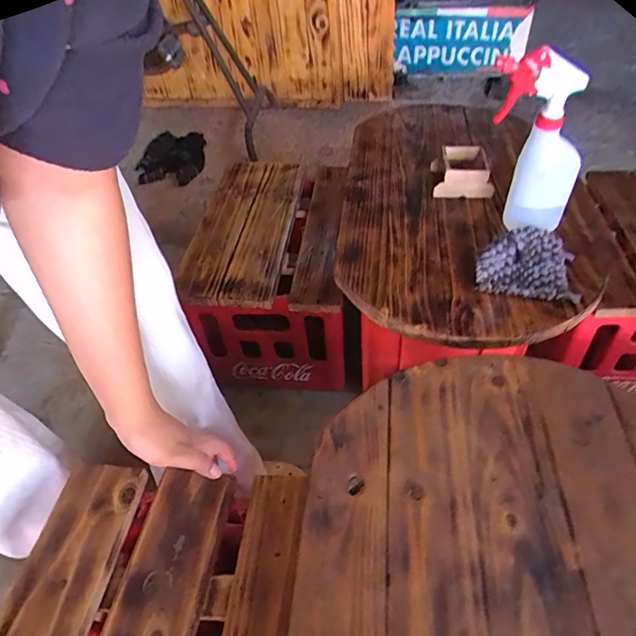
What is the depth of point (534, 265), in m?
0.596
